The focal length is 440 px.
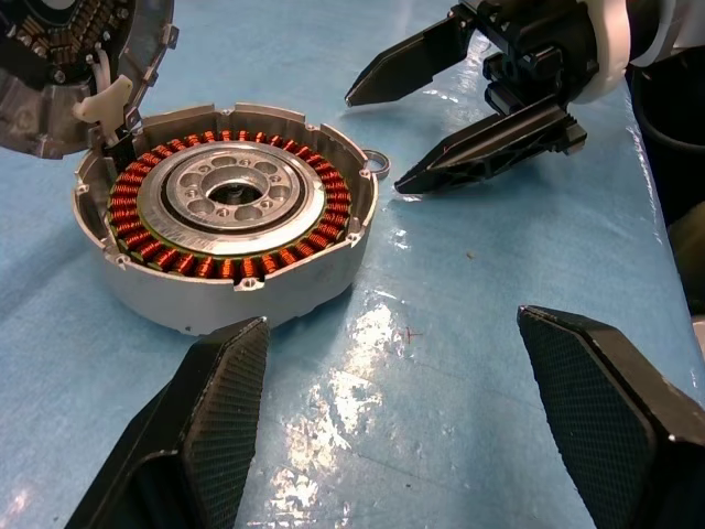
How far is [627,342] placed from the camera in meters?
0.07

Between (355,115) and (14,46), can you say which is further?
(355,115)

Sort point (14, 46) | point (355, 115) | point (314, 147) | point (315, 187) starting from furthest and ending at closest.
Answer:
point (355, 115), point (314, 147), point (315, 187), point (14, 46)

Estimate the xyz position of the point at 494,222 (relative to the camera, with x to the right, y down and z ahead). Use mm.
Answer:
(62, -20, 194)

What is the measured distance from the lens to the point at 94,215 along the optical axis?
13.6 centimetres

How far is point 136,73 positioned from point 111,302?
2.97 inches

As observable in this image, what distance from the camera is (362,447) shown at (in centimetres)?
12.2

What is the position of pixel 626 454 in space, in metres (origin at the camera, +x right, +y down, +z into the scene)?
(0.041, 0.028, 0.064)

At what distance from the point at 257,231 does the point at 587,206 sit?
16.5 cm

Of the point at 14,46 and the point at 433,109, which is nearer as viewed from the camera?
the point at 14,46

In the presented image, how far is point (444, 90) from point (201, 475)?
267 mm

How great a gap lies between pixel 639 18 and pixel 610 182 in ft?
0.27

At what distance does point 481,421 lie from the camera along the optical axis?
13.2cm

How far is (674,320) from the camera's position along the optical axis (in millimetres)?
174

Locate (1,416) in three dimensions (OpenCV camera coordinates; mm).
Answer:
(-95, 40, 116)

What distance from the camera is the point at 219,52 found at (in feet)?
0.91

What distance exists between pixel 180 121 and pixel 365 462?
137 millimetres

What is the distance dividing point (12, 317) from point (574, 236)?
0.715 feet

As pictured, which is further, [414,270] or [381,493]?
[414,270]

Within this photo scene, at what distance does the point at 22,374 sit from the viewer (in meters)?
0.12

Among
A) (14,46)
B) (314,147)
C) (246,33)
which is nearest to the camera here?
(14,46)

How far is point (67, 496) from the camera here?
0.11 meters

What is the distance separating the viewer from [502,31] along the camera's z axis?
18.0 centimetres
